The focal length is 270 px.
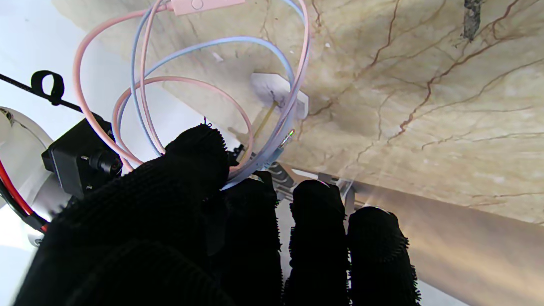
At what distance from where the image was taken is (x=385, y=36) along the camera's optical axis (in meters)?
0.22

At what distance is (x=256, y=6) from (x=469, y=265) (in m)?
0.47

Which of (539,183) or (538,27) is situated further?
(539,183)

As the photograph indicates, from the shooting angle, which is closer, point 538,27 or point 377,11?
point 538,27

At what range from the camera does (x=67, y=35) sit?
4.018 ft

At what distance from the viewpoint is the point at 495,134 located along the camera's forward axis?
0.831ft

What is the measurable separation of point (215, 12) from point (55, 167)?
0.23 metres

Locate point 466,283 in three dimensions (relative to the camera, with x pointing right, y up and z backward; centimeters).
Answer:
(28.6, -19.2, -41.0)

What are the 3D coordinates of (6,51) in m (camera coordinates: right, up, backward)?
(-1.184, 0.455, -1.142)

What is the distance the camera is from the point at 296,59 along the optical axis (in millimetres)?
308

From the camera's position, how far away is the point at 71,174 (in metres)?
0.16

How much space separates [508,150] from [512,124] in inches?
1.78

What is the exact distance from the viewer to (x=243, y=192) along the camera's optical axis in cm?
12.7

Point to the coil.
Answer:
(204, 76)

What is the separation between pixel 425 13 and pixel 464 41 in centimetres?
3.3

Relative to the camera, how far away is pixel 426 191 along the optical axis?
1.511ft

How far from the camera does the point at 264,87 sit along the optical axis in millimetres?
384

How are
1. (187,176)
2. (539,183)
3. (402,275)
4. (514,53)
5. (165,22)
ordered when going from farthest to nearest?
(165,22), (539,183), (514,53), (402,275), (187,176)
